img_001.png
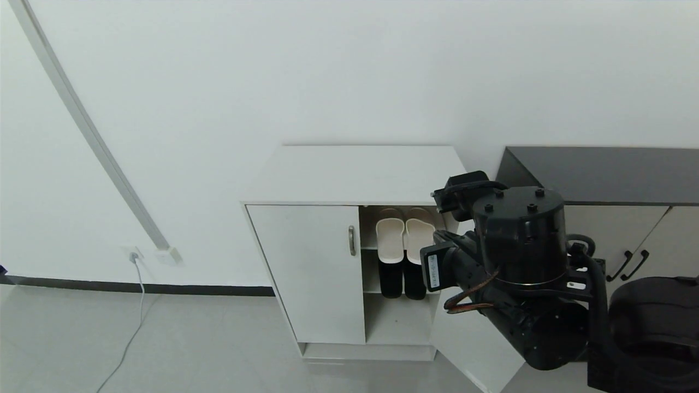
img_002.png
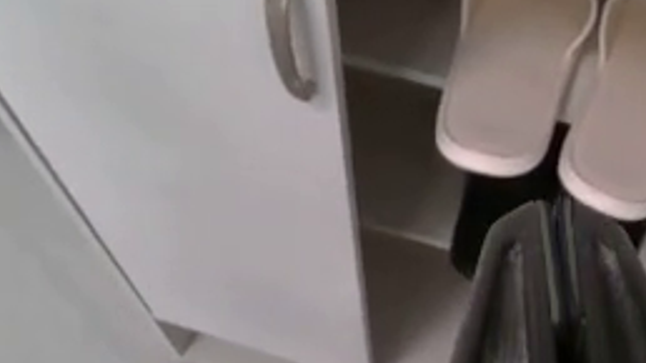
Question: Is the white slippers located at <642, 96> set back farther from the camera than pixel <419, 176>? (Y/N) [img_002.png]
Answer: N.

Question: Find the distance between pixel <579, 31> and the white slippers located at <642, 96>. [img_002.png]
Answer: 6.6 centimetres.

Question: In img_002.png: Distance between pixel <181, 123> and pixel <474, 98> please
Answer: 22.9 centimetres.

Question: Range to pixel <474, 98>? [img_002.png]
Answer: 56.7 centimetres.

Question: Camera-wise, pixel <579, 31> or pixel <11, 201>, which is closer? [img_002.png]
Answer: Pixel <579, 31>.

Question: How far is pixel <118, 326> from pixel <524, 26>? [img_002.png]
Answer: 79.6 centimetres.

